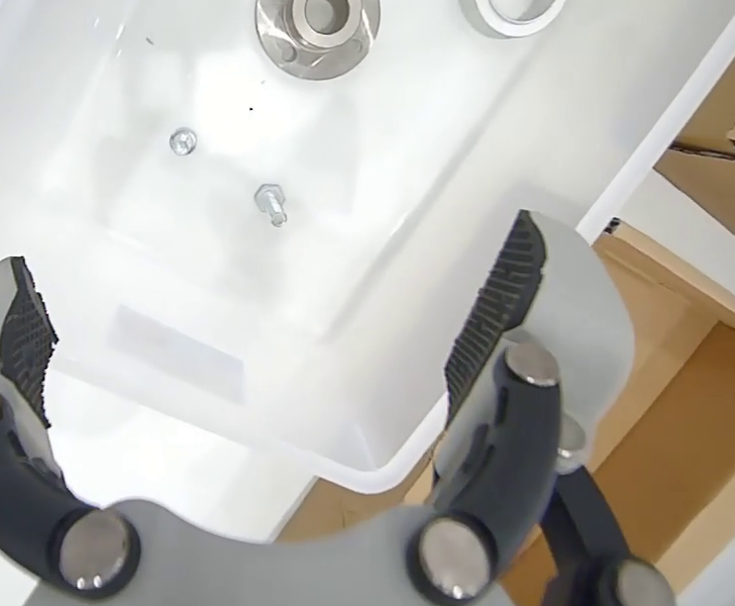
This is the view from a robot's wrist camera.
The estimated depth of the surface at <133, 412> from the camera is 10.6 in.
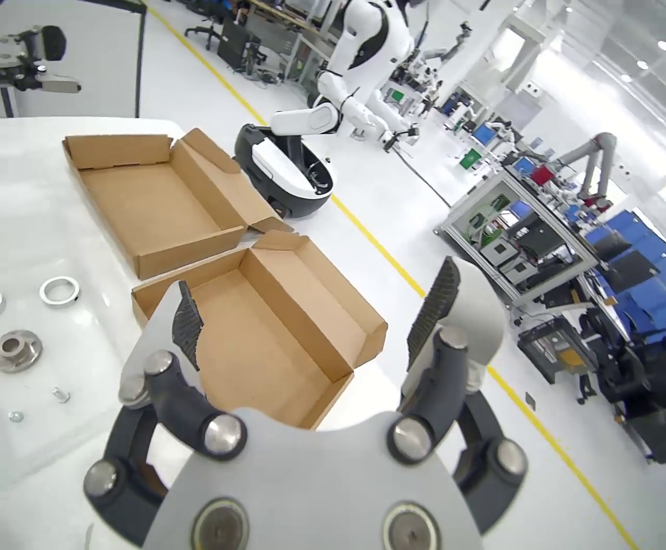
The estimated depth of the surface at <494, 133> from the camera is 167.5 in.
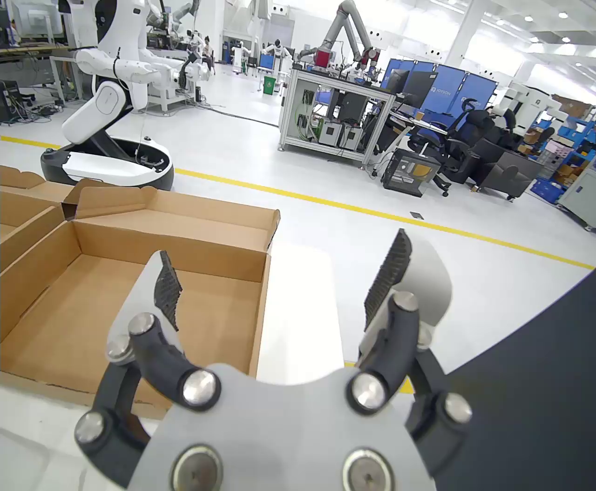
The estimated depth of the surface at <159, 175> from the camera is 55.9 in.
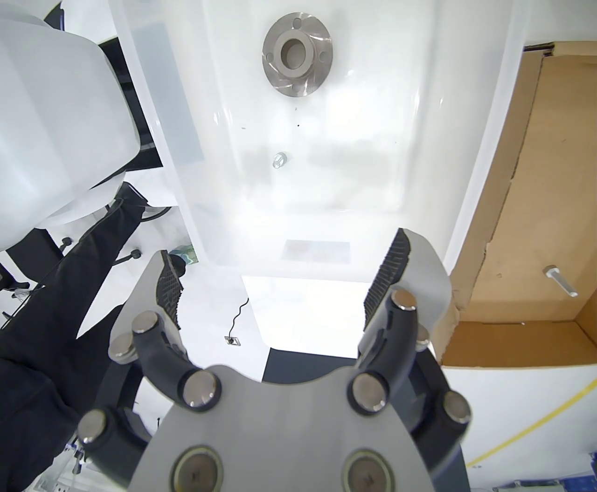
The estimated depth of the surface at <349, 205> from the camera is 9.5 in.
